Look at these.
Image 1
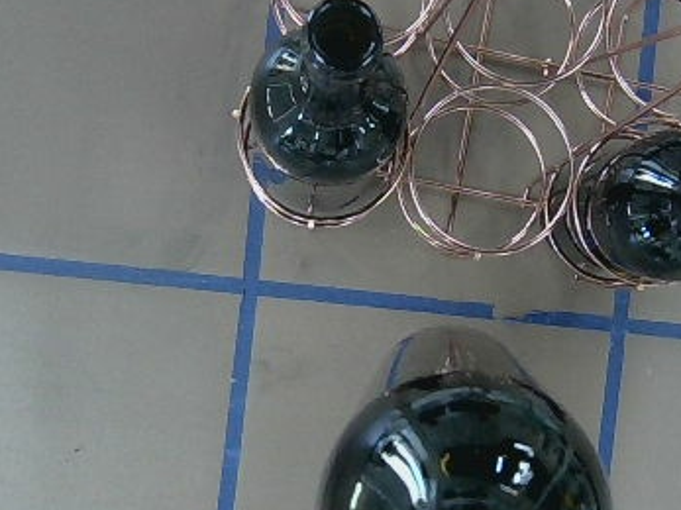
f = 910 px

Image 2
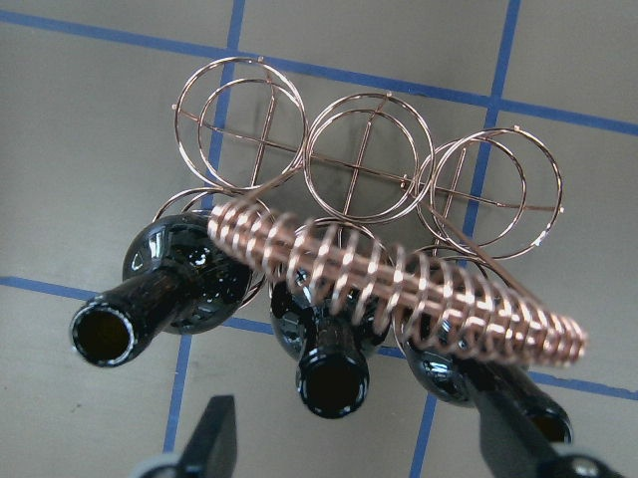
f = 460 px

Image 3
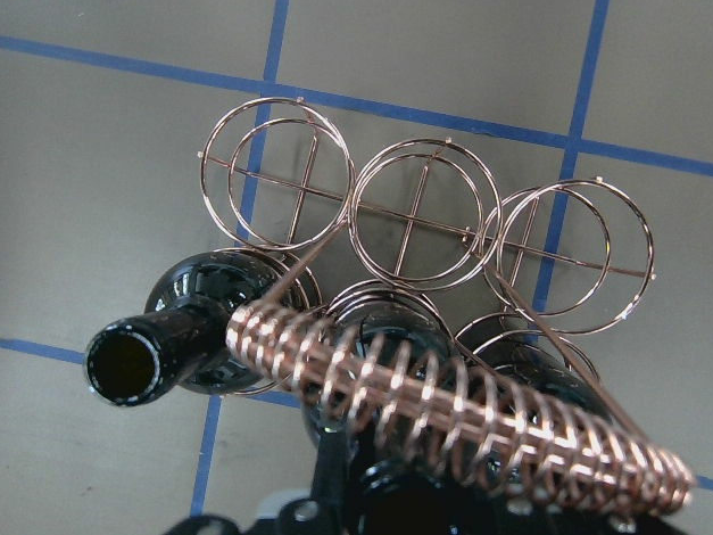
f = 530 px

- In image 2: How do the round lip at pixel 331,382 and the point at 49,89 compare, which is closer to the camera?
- The round lip at pixel 331,382.
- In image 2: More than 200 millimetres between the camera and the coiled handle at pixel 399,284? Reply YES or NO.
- NO.
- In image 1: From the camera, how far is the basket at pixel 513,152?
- 575 millimetres.
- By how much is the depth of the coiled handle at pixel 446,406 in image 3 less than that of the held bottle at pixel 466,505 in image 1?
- 95 millimetres.
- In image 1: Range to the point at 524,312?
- 574 millimetres.
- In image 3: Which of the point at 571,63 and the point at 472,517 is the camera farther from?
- The point at 571,63.
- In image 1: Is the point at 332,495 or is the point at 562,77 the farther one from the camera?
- The point at 562,77.
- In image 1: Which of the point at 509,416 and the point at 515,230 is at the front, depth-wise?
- The point at 509,416.
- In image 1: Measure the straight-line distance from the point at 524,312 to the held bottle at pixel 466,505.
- 397 millimetres.
